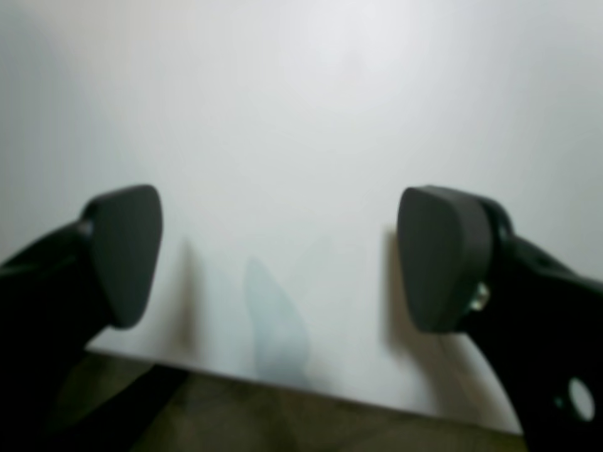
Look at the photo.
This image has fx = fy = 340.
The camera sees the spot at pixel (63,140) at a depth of 17.2 cm.
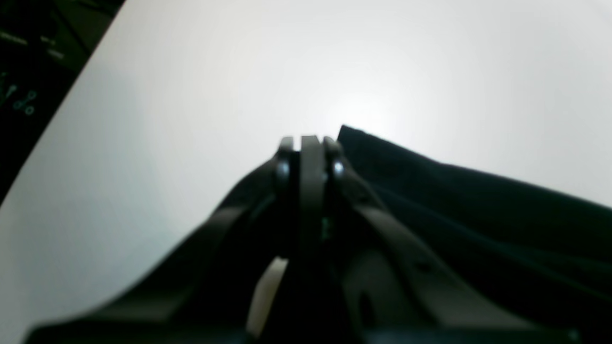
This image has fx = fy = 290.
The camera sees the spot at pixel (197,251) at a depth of 6.5 cm.
